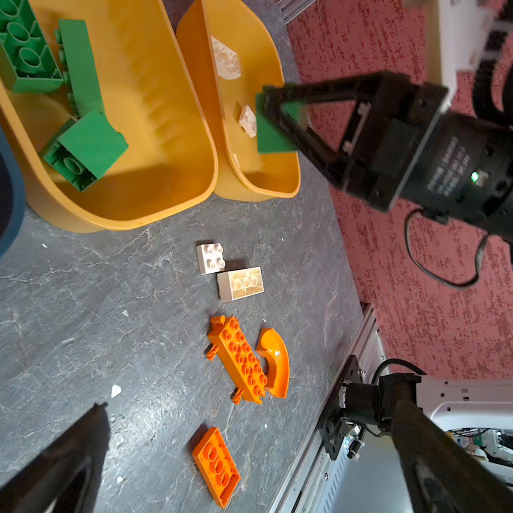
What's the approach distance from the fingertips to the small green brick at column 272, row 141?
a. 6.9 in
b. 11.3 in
a.
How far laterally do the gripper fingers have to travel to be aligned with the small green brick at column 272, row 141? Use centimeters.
Right: 1.7 cm.
